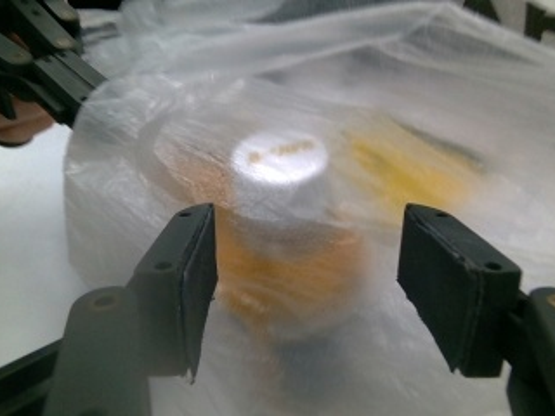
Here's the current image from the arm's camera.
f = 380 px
Verify: the spot at (427, 338) has smaller depth from the camera than the spot at (84, 345). No
How far is the spot at (39, 252) from where the picture was taken, in mm? A rough figure will do. Don't use digits. Three hundred fourteen millimetres
How much more distant than the spot at (7, 84) is the spot at (45, 231), in mm? A rough figure will do. Don't use digits. One hundred sixty-four millimetres
